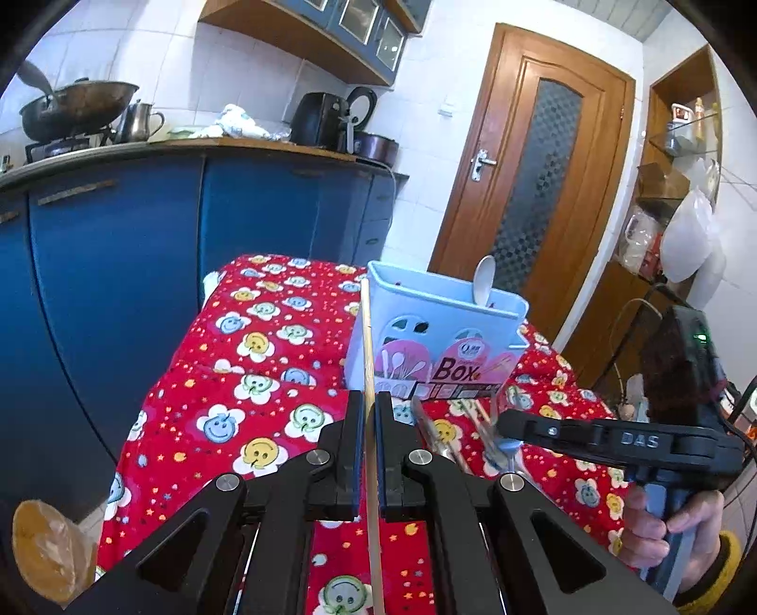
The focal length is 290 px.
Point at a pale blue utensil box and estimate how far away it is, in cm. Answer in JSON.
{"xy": [439, 330], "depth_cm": 25.2}
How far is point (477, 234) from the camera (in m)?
1.442
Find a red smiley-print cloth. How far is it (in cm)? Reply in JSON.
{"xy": [265, 340], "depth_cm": 30.4}
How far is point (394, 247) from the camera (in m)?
1.679
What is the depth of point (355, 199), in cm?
113.0
